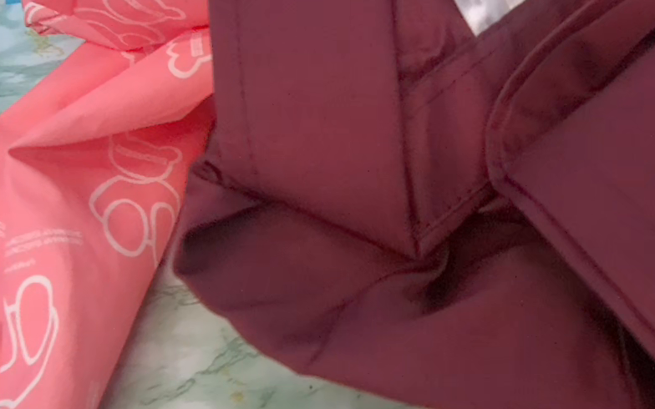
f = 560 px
**Question:** Point (444,8) vs point (508,355): is the first one farther from the camera?
**Answer:** Yes.

**Question:** What distance separates point (104,24) from the camera? In cm, please. Digits only.
**Answer:** 23.3

**Question:** Of point (487,39) and point (146,133), which sits deeper in the scene?
**Answer:** point (146,133)

**Question:** Report the point-to-point distance between point (43,378) and point (508,355). In cm, please. Digits only.
**Answer:** 14.6

**Question:** Need depth of point (601,34) from the camera. In cm, please. Digits only.
**Answer:** 12.2

**Question:** Using depth, how far is point (146,133) from point (444,8)? In cm, please. Digits only.
**Answer:** 14.8

**Question:** What's the distance to point (43,378) from the camera position? In cm, please. Digits only.
**Answer:** 18.5

